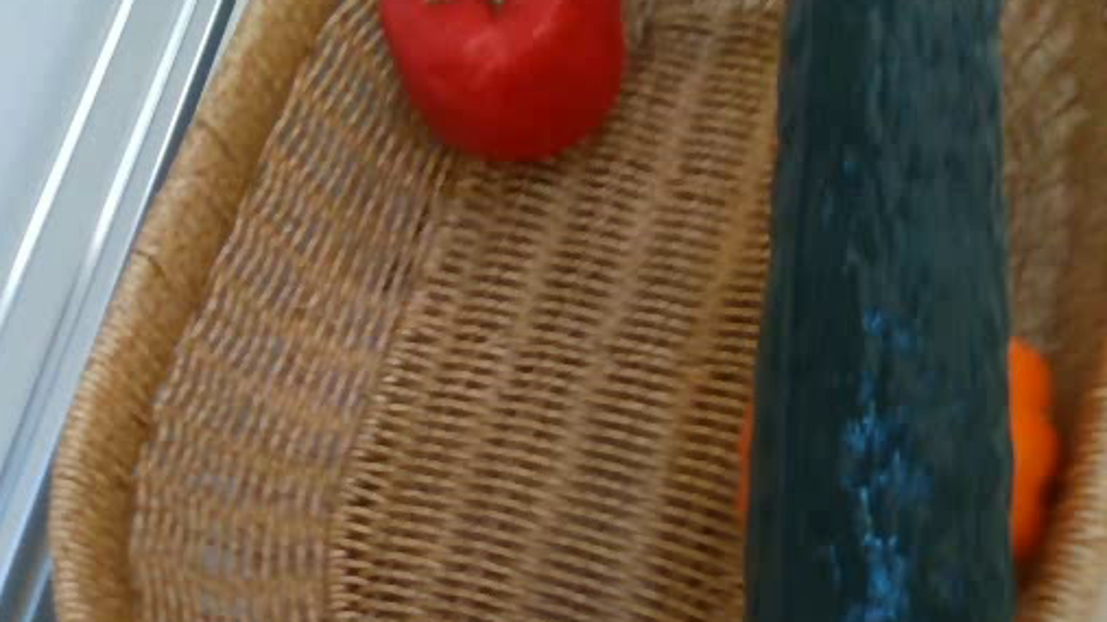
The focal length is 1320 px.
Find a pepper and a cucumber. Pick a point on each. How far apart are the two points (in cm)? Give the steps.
Pepper: pixel (505, 62), depth: about 38.9 cm
Cucumber: pixel (883, 470), depth: about 14.2 cm
Difference across the image: about 14.1 cm
Depth difference = 38.9 - 14.2 = 24.7 cm
Total distance = sqrt(difference across the image^2 + depth difference^2) = sqrt(14.1^2 + 24.7^2) = 28.4 cm
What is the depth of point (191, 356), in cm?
38.6
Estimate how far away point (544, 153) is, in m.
0.425
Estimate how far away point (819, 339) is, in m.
0.148
